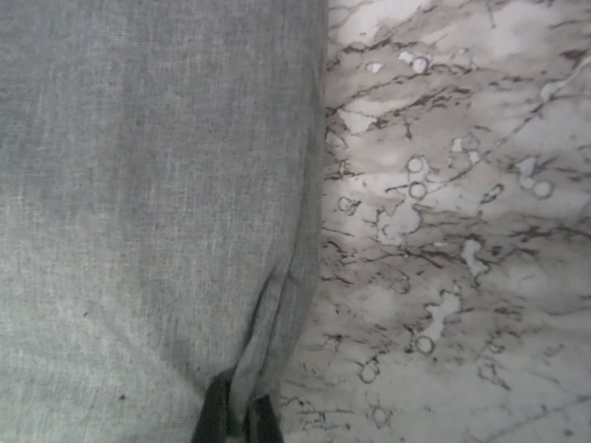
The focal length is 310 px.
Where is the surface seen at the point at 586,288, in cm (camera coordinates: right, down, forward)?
(7.5, 1.7, 9.6)

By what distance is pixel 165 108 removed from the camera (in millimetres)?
90

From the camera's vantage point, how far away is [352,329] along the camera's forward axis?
4.14 inches

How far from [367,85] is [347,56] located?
0.45 inches

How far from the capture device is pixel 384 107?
109 mm

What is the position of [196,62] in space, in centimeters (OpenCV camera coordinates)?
(-3.0, -4.5, 9.1)

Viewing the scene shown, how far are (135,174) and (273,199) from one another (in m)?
0.043

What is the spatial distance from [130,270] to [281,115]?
0.065 metres

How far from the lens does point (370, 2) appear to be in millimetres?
111

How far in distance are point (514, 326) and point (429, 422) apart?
36 mm

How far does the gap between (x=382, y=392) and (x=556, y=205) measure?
69mm

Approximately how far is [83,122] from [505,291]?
13.3cm

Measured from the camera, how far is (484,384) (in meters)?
0.098

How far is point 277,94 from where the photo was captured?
0.322 feet

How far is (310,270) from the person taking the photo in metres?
0.106

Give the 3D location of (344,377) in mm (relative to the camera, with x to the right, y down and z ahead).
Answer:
(15, 48, 105)

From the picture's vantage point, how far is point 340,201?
0.108 meters

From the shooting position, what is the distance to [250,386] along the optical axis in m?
0.091
